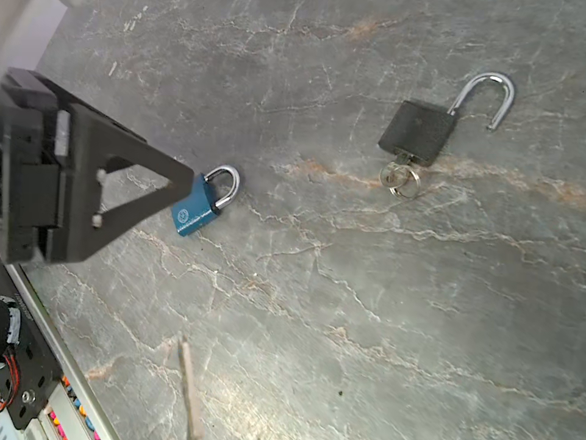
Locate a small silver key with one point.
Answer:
(190, 400)

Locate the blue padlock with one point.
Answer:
[197,204]

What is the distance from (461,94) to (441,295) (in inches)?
4.35

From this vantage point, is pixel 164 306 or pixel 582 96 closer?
pixel 582 96

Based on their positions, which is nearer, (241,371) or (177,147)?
(241,371)

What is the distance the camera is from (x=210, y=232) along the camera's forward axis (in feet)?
1.045

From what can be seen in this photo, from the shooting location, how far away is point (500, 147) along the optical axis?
10.23 inches

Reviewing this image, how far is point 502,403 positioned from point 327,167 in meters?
0.160

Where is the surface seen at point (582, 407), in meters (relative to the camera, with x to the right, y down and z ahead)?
(0.125, 0.080, 0.212)

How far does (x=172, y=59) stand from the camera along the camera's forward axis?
1.298 feet

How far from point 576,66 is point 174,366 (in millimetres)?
295

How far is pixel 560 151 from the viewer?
0.816ft

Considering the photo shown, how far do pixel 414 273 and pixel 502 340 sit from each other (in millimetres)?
51

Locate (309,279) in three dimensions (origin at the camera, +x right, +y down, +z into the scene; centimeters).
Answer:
(0.8, 3.7, 27.7)

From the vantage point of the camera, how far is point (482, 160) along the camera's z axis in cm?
26.1

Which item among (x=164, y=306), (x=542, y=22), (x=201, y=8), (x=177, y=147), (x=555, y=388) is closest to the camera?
(x=555, y=388)

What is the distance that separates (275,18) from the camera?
0.356 meters

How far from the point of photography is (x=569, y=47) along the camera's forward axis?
0.263 metres

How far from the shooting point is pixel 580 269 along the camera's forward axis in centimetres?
22.9
